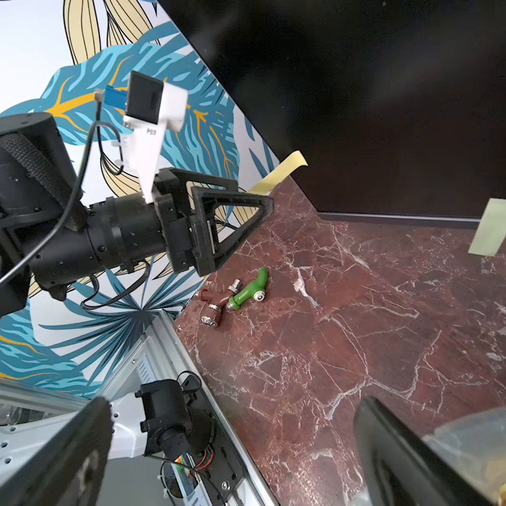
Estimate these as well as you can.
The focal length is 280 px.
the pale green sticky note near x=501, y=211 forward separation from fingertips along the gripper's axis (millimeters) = 151
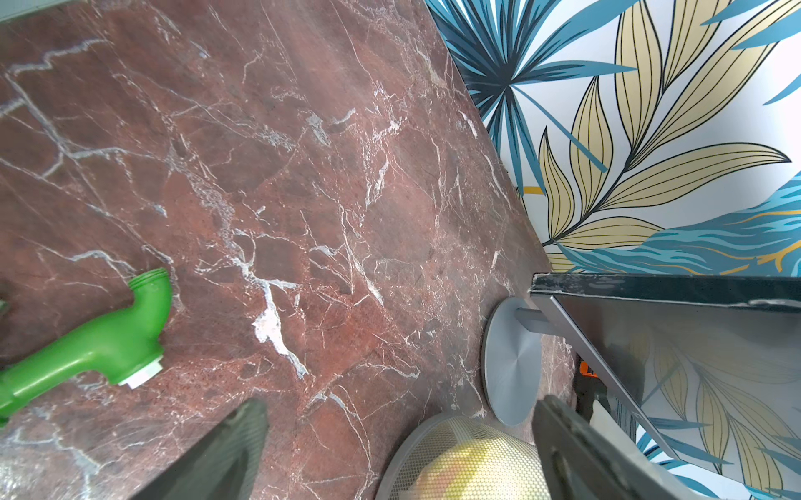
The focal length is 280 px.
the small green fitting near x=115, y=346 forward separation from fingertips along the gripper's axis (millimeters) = 57
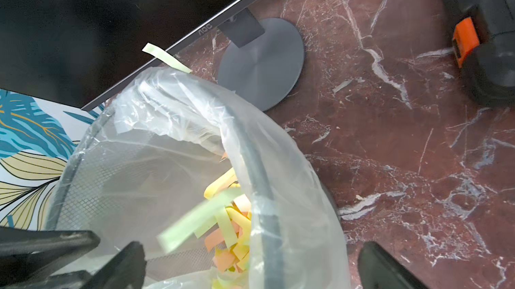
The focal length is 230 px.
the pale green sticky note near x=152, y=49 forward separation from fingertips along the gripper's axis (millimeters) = 277
